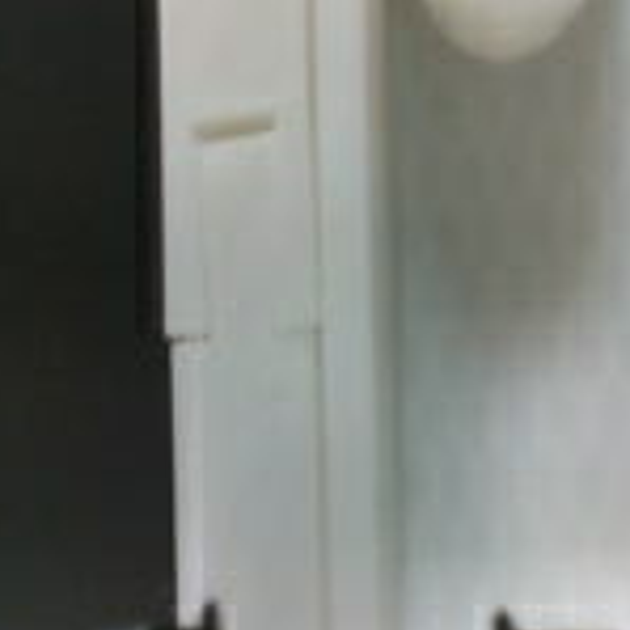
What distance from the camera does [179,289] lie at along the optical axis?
0.092 m

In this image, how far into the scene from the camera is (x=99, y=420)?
12.4cm

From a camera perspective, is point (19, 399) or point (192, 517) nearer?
point (192, 517)

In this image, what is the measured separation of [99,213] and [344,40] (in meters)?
0.058

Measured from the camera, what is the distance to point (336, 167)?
8.7cm

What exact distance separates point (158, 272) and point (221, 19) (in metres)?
0.039

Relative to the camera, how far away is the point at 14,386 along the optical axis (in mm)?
128

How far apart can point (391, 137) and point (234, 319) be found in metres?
0.034

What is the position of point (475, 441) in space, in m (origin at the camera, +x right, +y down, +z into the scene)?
(0.026, 0.011, 0.106)

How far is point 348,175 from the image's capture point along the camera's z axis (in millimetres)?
87

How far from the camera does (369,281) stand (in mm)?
87

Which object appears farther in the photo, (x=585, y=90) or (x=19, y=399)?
(x=19, y=399)

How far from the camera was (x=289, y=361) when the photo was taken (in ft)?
0.292

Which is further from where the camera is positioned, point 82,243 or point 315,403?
point 82,243

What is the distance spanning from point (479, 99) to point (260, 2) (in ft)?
0.124

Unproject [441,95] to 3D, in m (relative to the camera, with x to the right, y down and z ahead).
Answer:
(0.020, -0.020, 0.108)

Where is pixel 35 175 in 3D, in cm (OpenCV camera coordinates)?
(-5.3, -1.5, 12.7)

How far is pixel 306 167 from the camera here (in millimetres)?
88

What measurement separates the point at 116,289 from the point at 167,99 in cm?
3.7

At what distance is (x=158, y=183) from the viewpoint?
0.398 ft

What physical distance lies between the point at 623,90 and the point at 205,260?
2.52 inches
